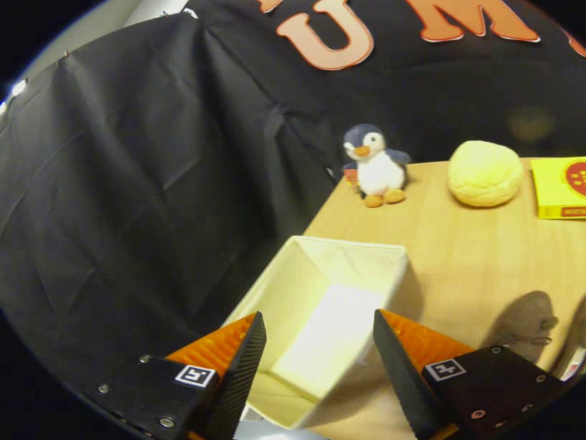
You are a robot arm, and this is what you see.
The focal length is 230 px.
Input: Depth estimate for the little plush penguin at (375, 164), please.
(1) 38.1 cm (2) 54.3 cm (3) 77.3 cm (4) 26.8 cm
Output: 2
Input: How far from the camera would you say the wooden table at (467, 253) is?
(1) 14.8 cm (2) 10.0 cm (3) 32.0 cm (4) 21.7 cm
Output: 3
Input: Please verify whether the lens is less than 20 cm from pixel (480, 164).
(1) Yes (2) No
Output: 2
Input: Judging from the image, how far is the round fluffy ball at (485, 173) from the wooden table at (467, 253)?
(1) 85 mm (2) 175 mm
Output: 2
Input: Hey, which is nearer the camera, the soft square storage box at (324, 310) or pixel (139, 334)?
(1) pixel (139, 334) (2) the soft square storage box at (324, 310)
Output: 2
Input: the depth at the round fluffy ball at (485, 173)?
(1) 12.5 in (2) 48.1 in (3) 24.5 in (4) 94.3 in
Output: 1
